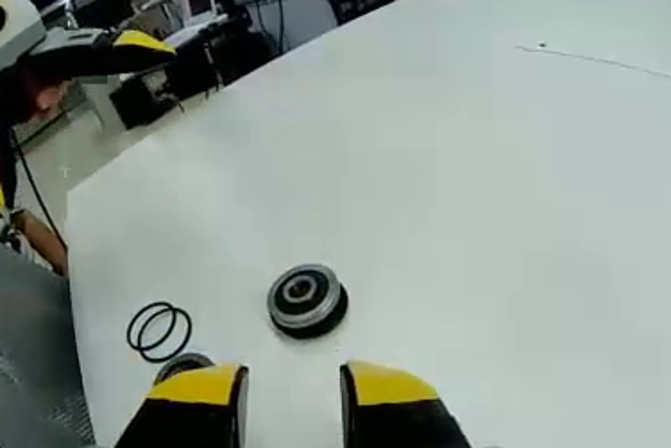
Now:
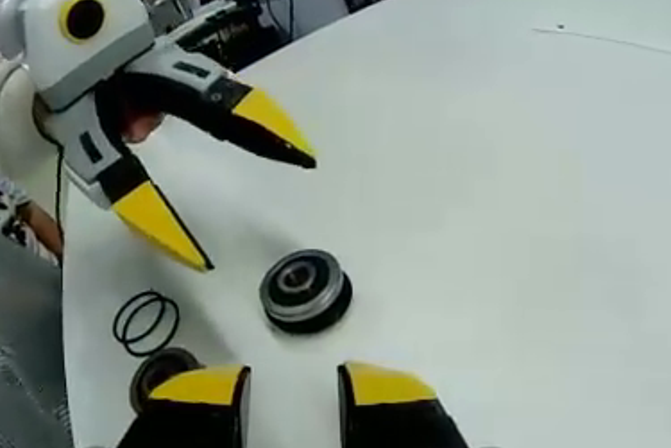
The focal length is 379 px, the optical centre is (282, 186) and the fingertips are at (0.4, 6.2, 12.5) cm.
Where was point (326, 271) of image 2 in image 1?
[325, 283]
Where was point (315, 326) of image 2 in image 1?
[317, 332]
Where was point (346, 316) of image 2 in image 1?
[343, 323]
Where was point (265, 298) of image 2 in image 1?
[272, 307]
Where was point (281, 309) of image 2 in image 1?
[286, 316]
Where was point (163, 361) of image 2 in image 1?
[179, 366]
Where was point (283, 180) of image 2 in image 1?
[279, 192]
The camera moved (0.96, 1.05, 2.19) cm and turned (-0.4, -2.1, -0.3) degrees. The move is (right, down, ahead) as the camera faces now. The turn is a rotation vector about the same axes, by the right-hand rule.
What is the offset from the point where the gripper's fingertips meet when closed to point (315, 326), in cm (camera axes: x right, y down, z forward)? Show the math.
Match in image 1: (317, 332)
Lens distortion: small
With the camera's turn undone = (317, 332) rotated by (0.4, 2.1, 0.3) degrees = (330, 330)
Parallax in x = 330 − 315 = 15 px
Pixels from centre = 330 − 282 = 48 px
Depth = (focal length × move right − pixels from centre × move ahead) / parallax = (379 × 0.96 − 48 × 2.19) / 15 = (363.84 − 105.12) / 15 = 258.72 / 15 = 17.2 cm
Right of the camera ≈ 1.6 cm
Down from the camera ≈ 6.7 cm
Offset = (right, down, depth) − fingertips = (1.6, 6.7, 17.2) − (0.4, 6.2, 12.5) = (1.2, 0.5, 4.7) cm
Between the fingers? no
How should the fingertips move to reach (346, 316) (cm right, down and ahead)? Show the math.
Match in image 1: (343, 323)
Lens distortion: too large to triangulate
Depth ≈ 17.0 cm
Right of the camera ≈ 3.0 cm
Down from the camera ≈ 6.1 cm
Offset = (right, down, depth) − fingertips = (3.0, 6.1, 17.0) − (0.4, 6.2, 12.5) = (2.6, -0.1, 4.5) cm
Between the fingers? no
